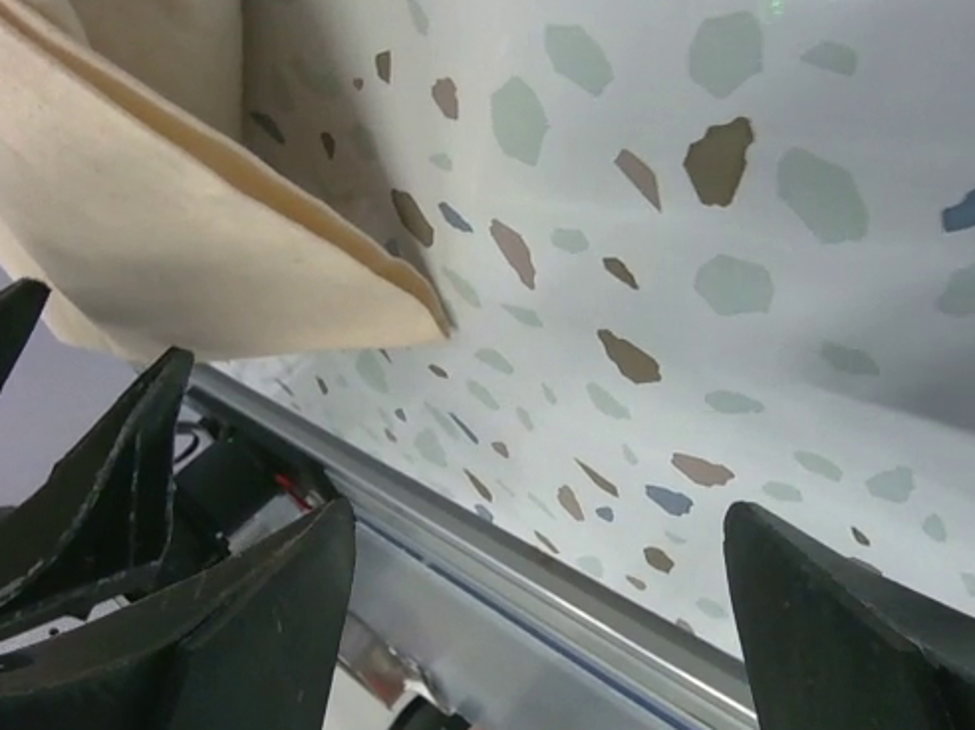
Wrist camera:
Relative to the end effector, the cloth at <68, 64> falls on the left.
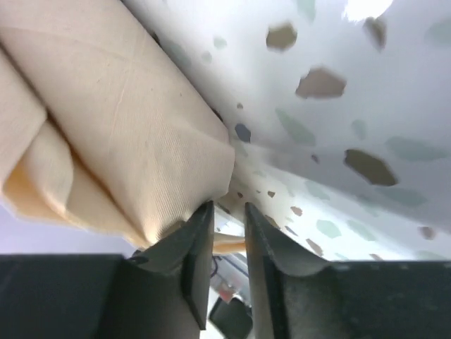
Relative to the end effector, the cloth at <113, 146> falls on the left.
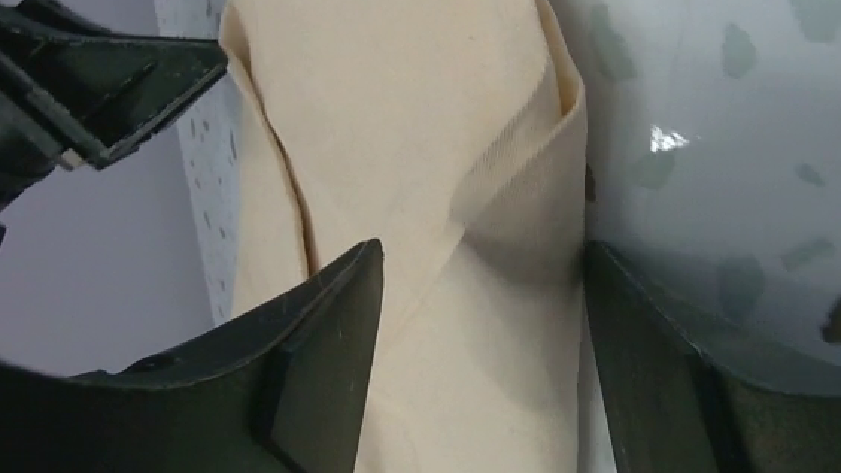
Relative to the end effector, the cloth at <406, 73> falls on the left.
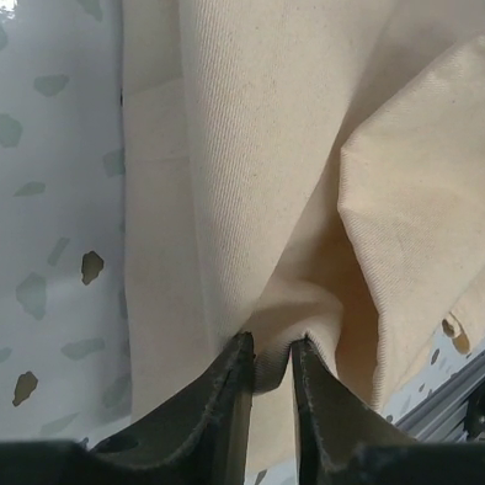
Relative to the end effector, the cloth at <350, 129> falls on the right.
